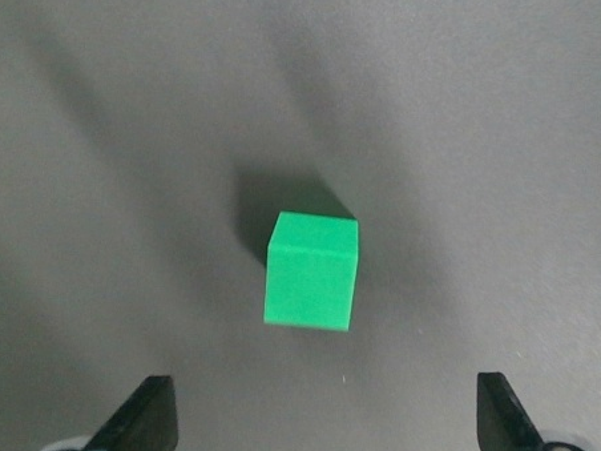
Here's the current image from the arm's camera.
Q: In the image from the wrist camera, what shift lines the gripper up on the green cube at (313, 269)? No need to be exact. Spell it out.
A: one centimetre to the left / four centimetres up
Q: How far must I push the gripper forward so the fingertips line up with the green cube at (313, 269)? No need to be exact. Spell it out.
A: four centimetres
